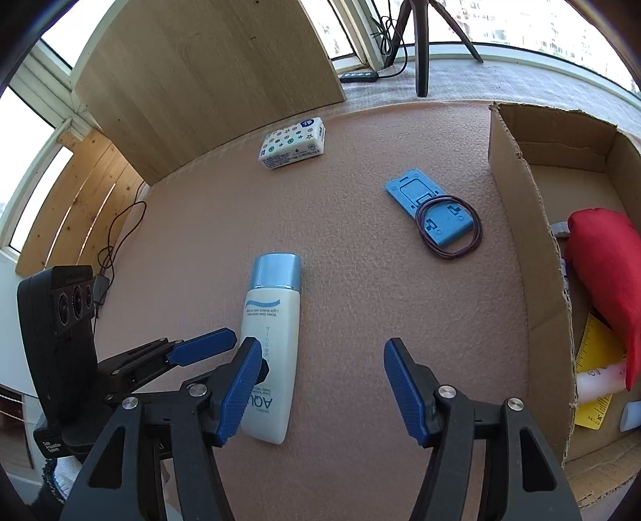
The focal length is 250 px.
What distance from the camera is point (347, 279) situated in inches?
7.21

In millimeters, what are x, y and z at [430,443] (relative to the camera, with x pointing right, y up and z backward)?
(34, -51, -59)

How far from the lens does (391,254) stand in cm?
17.6

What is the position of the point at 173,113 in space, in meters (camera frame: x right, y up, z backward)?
(-0.279, 0.309, -0.324)

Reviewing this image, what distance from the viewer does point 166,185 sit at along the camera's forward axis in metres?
0.44

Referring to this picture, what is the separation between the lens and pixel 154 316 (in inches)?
10.84

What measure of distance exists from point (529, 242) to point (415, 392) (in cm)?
11.2

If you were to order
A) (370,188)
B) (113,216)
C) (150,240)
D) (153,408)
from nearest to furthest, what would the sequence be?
(153,408) → (370,188) → (150,240) → (113,216)

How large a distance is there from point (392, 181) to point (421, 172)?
3.0 cm

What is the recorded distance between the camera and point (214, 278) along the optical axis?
24.7 centimetres

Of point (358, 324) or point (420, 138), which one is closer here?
point (358, 324)

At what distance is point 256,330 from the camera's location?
16.7 cm

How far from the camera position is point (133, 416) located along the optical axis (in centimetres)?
5.1

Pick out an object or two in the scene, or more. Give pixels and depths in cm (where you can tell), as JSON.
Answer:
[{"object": "red pouch", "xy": [605, 257]}, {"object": "white tissue pack", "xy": [293, 142], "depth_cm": 23.7}, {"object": "blue plastic stand", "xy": [425, 209], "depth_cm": 16.8}, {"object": "cardboard box", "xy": [521, 225], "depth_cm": 11.5}, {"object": "pink felt-like table", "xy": [361, 321], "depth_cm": 16.7}, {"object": "dark hair tie", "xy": [449, 229]}]

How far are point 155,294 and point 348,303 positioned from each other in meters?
0.28

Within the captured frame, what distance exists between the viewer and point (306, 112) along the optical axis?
0.31 meters

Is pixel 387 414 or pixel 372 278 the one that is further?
pixel 372 278

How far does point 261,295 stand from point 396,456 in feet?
0.48
